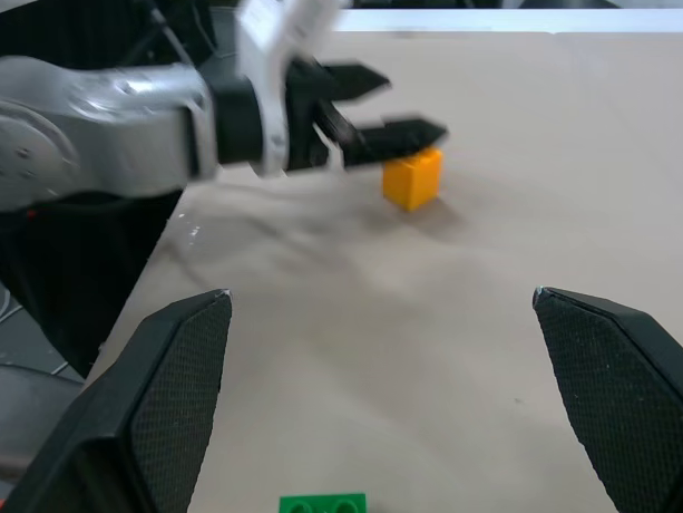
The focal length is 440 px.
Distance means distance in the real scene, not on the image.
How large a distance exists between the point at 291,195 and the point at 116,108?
0.148 metres

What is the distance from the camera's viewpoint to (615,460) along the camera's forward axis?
0.242ft

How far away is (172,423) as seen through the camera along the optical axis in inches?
2.67

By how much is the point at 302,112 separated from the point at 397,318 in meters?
0.129

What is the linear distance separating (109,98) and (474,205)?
24.1cm

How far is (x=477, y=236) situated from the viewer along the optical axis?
0.300 metres

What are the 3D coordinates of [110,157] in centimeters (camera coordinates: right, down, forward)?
(-11.5, -4.9, 21.7)

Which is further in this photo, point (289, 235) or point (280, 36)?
point (289, 235)

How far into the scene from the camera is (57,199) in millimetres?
245

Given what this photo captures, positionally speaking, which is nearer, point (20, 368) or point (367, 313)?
point (367, 313)

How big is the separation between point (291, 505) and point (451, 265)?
17.7 centimetres

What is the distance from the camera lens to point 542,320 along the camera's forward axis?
10.1 centimetres

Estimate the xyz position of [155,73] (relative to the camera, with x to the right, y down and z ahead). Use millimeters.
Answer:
(-99, -97, 231)

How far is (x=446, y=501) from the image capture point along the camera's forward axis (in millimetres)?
180

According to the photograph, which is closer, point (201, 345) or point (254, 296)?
point (201, 345)

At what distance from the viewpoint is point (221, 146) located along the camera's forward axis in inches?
9.50

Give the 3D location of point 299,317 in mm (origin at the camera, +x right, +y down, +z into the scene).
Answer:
(-25, 36, 258)

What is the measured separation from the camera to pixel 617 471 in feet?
0.240

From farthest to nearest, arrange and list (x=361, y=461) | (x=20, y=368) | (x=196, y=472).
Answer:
(x=20, y=368)
(x=361, y=461)
(x=196, y=472)

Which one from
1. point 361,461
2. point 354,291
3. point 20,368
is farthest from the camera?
point 20,368

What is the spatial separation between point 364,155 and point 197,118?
93 mm

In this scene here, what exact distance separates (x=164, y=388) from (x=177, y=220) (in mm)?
281

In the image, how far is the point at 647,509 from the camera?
66 mm
